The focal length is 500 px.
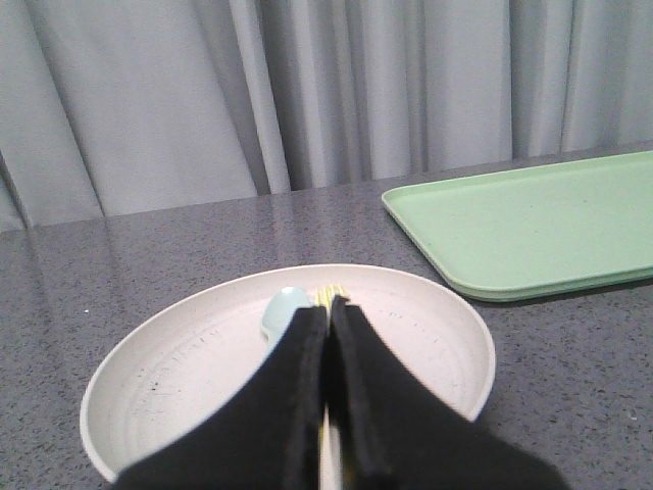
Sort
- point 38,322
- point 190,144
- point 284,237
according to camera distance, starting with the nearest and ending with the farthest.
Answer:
point 38,322 → point 284,237 → point 190,144

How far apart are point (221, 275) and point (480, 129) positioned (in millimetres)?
418

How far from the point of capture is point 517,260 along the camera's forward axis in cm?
37.7

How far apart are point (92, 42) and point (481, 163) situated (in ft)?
1.665

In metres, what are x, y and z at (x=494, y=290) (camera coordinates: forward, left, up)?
(0.318, -0.106, -0.043)

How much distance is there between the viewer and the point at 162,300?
0.393 m

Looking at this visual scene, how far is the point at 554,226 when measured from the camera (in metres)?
0.432

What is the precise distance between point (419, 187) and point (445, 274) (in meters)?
0.226

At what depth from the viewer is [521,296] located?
12.50 inches

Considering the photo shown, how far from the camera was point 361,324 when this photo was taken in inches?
4.36

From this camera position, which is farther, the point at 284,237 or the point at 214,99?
the point at 214,99

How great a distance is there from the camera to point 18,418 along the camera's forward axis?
27.5 centimetres

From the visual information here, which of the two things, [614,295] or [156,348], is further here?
[614,295]

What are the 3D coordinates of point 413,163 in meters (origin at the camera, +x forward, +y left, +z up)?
(0.690, -0.119, 0.081)

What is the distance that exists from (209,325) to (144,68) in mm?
385

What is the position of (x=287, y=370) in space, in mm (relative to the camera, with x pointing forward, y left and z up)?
(87, 7, -26)

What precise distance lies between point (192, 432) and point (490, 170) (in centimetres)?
63.0

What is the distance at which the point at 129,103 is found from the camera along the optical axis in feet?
1.970

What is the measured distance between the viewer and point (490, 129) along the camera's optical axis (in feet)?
2.204

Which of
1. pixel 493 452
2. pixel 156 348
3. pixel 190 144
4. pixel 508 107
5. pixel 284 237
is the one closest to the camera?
pixel 493 452

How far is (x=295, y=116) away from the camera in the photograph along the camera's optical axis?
65.1 centimetres

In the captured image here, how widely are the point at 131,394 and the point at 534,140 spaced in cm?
61.1

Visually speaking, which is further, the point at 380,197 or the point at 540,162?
the point at 540,162
